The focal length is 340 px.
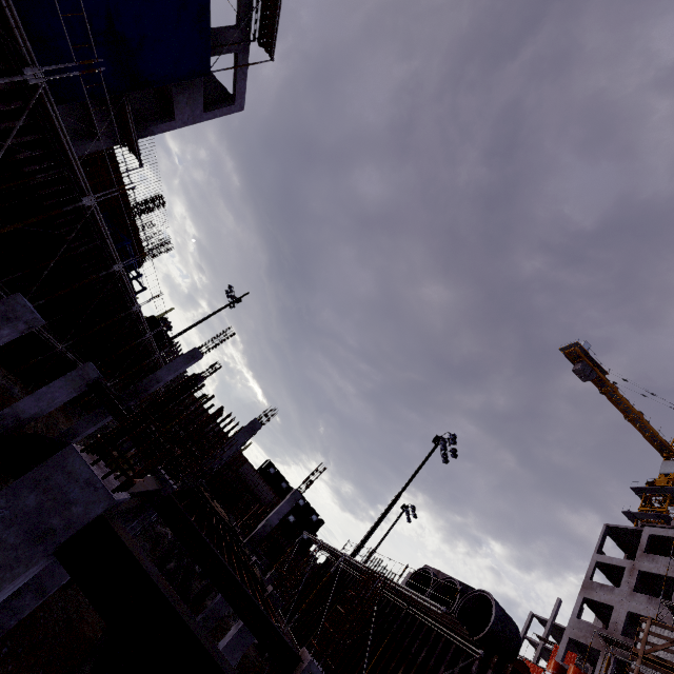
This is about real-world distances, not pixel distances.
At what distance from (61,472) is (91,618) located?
11188 mm

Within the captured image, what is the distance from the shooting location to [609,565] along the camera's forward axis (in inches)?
1329

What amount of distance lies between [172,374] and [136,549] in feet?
52.0

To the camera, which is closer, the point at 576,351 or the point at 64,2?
the point at 64,2

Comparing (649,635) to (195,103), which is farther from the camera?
(195,103)

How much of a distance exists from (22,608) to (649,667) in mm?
12576

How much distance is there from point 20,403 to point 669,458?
7531 centimetres

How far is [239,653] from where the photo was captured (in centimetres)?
1029

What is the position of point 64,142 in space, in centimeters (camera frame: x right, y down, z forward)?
(-753, -537, 932)

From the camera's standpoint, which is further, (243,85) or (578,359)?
(578,359)

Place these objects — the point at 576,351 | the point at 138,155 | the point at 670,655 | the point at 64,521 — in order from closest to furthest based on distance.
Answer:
the point at 64,521, the point at 670,655, the point at 138,155, the point at 576,351

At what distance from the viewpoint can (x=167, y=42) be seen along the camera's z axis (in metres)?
13.7

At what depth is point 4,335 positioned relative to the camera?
24.3 feet

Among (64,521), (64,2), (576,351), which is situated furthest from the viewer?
(576,351)

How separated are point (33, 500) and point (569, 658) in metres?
75.5

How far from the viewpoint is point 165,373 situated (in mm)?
17203

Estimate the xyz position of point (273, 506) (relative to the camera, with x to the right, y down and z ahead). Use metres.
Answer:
(-8.56, 22.71, 45.28)

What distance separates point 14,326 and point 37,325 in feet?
1.56

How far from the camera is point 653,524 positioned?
37.9 meters

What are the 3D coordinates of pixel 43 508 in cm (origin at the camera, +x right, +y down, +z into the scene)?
(-227, 132, 261)

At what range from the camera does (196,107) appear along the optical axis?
19.0m

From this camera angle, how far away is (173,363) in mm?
17484

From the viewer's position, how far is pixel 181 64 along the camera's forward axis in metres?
14.8
